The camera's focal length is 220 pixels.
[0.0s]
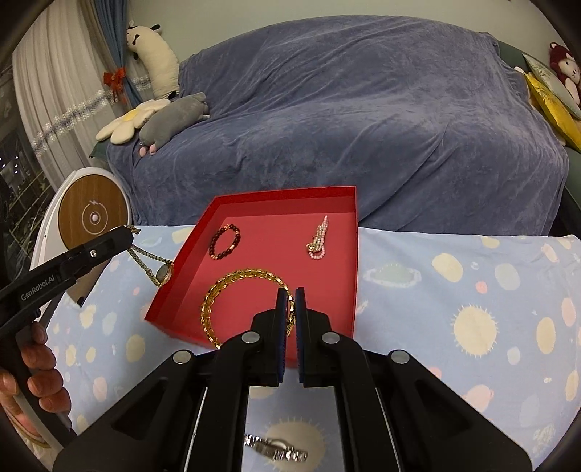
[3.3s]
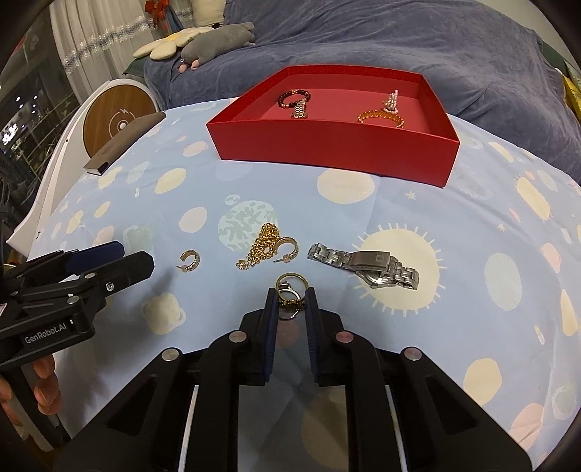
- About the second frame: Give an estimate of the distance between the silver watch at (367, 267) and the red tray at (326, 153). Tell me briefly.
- Somewhere around 11.1 cm.
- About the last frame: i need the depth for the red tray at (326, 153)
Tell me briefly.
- Looks like 18.7 cm.
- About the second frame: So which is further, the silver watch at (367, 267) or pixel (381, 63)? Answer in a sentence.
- The farther one is pixel (381, 63).
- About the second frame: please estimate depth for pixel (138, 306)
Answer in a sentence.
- Pixel (138, 306) sits about 14.4 cm away.
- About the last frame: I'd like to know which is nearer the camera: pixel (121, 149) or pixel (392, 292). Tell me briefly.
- Pixel (392, 292).
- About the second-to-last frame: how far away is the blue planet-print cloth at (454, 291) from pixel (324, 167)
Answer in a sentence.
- They're about 55.3 cm apart.
